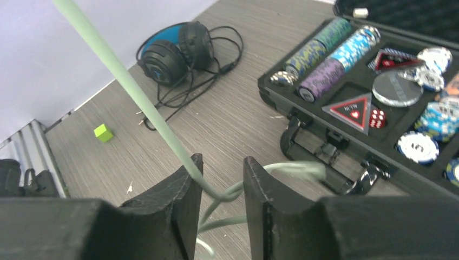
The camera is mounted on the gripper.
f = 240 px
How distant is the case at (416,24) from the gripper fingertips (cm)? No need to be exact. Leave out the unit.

42

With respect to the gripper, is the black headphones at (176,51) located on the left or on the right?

left

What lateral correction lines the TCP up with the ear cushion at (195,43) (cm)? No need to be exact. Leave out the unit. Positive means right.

-6

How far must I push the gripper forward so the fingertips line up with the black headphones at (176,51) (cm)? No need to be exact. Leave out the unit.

35

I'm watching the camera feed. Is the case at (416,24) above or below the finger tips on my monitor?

above

